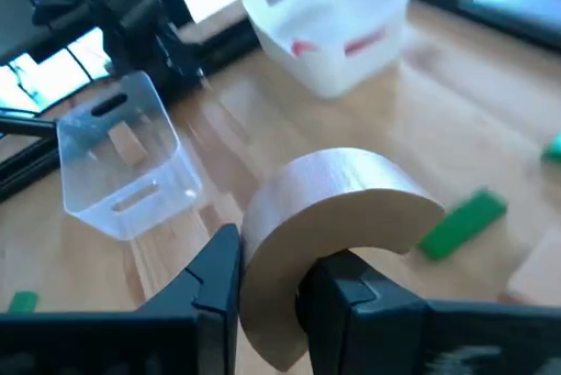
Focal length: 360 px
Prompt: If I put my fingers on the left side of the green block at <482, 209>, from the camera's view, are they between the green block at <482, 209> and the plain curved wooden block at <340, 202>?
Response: Yes

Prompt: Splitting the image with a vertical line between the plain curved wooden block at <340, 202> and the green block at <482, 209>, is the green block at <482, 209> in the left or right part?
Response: Right

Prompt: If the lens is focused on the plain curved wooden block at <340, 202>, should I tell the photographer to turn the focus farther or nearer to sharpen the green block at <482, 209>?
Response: Farther

